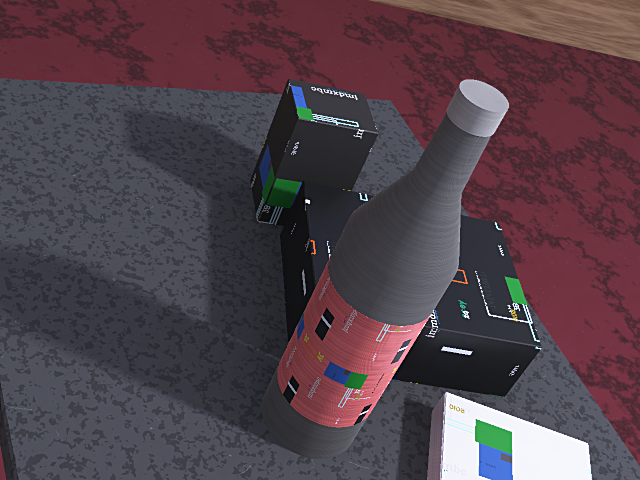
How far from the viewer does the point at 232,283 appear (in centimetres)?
75.9

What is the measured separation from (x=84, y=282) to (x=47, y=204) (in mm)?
91

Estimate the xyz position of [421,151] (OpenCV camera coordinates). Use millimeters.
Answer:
(115, -100, 1014)

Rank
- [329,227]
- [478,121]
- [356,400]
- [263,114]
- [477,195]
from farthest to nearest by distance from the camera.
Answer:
1. [477,195]
2. [263,114]
3. [329,227]
4. [356,400]
5. [478,121]

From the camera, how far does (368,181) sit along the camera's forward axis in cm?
93.6

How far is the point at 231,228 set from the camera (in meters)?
0.809

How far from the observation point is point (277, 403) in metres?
0.645

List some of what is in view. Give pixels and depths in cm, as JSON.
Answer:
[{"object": "box", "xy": [311, 146], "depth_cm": 77.5}]

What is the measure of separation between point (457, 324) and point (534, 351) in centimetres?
7.2

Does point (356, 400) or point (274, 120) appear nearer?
point (356, 400)

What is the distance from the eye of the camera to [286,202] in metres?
0.816

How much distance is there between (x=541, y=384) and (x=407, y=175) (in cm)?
34.1

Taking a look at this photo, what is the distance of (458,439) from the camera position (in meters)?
0.680

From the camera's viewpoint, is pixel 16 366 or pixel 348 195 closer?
pixel 16 366

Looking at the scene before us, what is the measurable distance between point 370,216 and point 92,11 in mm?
2468

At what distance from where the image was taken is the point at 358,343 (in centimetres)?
57.5

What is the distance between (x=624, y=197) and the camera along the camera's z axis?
3.072 m

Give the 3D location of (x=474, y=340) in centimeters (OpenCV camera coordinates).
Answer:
(12.3, 8.0, 71.3)
